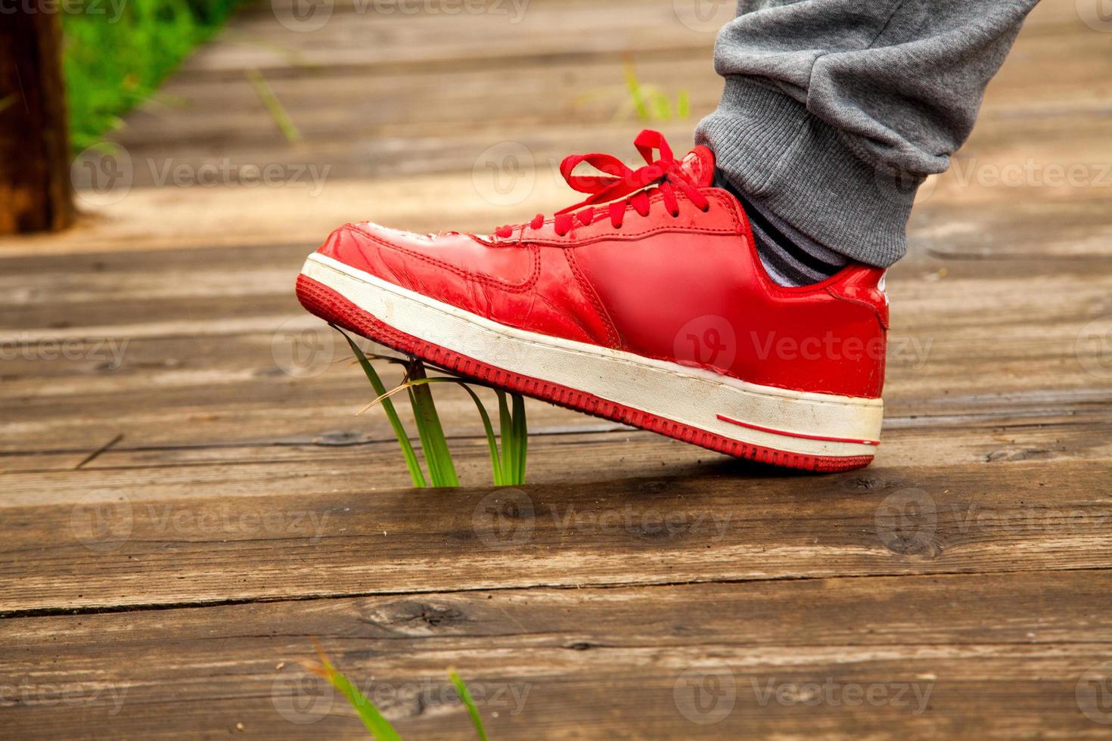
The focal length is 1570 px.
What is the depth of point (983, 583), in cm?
67.5
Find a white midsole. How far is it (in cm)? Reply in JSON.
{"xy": [622, 373], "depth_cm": 76.7}
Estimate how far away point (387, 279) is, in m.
0.761
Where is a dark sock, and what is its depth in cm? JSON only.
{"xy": [785, 246], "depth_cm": 78.4}
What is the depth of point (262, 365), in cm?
101.5
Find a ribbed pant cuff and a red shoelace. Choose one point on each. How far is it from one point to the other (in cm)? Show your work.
Ribbed pant cuff: pixel (809, 172), depth ≈ 76.4 cm
Red shoelace: pixel (622, 187), depth ≈ 78.6 cm
Difference in the image plane ≈ 9.0 cm
Depth difference = 78.6 − 76.4 = 2.2 cm
Straight-line distance = √(difference in the image plane² + depth difference²) = √(9.0² + 2.2²) = 9.3 cm
